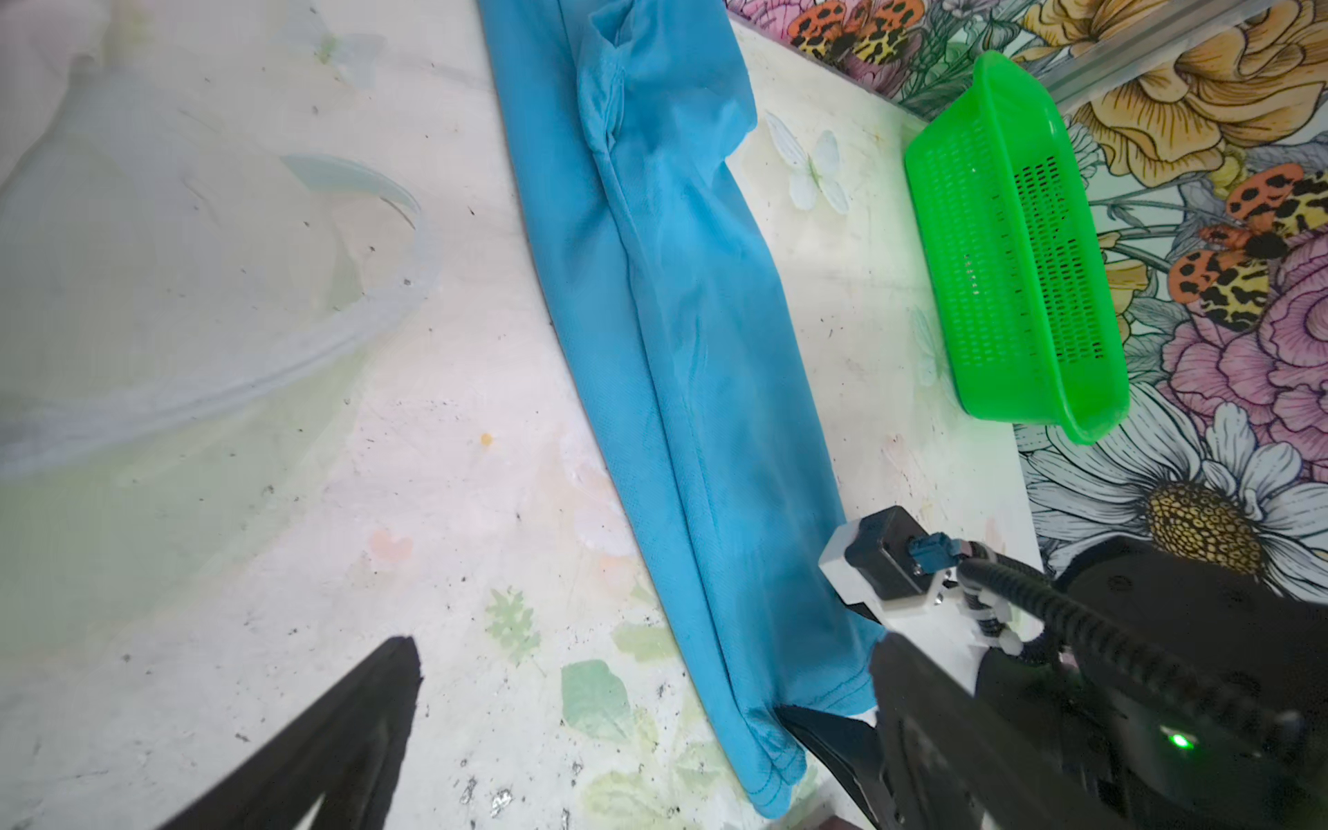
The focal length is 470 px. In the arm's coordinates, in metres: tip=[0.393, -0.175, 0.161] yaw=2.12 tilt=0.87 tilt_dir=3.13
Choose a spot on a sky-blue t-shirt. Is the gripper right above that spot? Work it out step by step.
Sky-blue t-shirt: at (668, 301)
Where the gripper would land: (470, 587)
Error right in the image ≈ 0.100 m
Error up in the image ≈ 0.151 m
Image right, in the arm's axes = (cos(yaw), sin(yaw)) = (cos(2.12), sin(2.12)) = (-0.522, 0.853)
Image up, in the arm's axes = (-sin(yaw), cos(yaw)) = (-0.853, -0.522)
Move = error right × image right + error up × image up = 0.100 × (-0.522, 0.853) + 0.151 × (-0.853, -0.522) = (-0.181, 0.006) m
Target = tip + move = (0.393, -0.175) + (-0.181, 0.006) = (0.212, -0.169) m
Distance to move = √((-0.181)² + 0.006²) = 0.181 m
Lined up (within 0.02 m)? 0.181 ≥ 0.02, so no
